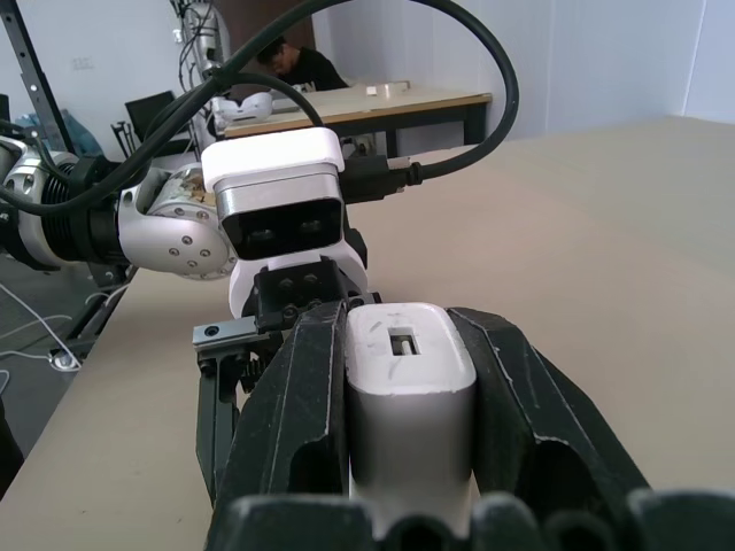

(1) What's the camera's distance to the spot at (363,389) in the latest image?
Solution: About 7.1 cm.
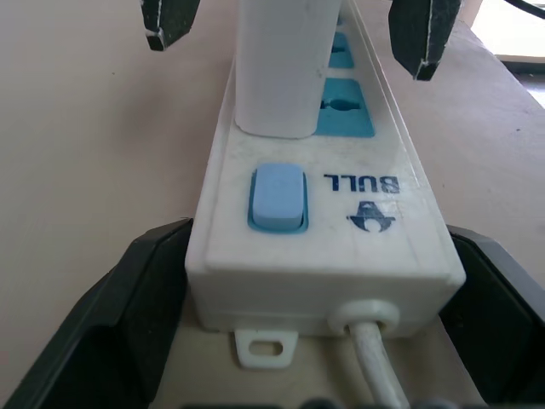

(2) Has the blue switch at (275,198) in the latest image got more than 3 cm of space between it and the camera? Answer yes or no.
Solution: Yes.
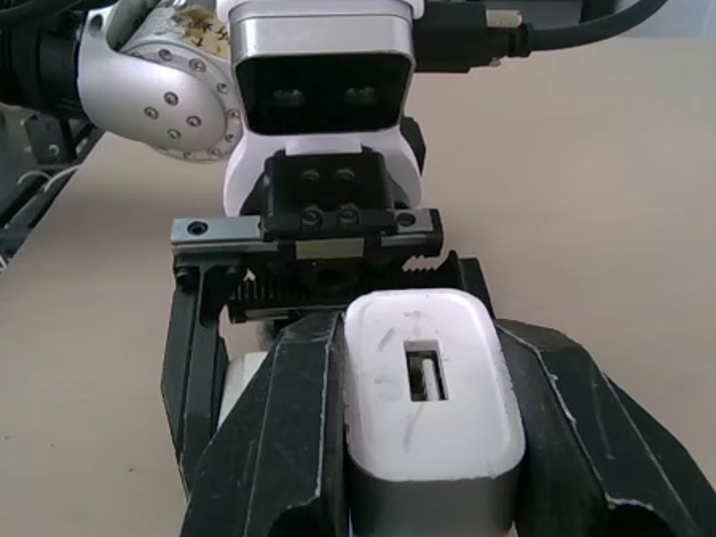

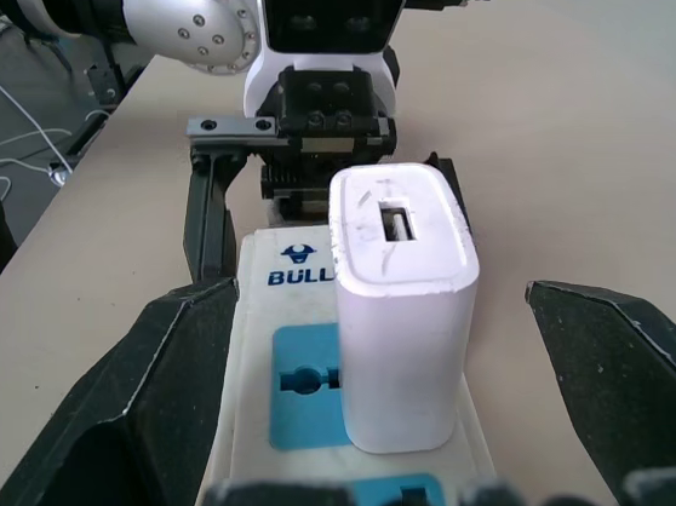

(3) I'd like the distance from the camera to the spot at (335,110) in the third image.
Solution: About 16.2 cm.
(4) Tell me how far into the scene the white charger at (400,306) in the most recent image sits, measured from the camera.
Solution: About 8.1 cm.
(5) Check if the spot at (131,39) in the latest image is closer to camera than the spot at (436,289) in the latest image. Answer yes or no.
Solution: No.
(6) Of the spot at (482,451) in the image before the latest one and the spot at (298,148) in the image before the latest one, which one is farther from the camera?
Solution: The spot at (298,148) in the image before the latest one.
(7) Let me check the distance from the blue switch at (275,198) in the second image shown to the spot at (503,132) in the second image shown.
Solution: About 14.1 cm.
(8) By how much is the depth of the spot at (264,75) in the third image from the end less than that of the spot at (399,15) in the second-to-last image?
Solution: 5.7 cm.
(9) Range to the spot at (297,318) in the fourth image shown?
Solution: About 13.6 cm.
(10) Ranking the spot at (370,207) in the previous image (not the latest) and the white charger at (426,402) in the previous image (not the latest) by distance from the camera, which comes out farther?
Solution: The spot at (370,207) in the previous image (not the latest).
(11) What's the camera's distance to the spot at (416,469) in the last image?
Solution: About 9.5 cm.
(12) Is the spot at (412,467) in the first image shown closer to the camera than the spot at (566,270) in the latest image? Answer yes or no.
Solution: Yes.
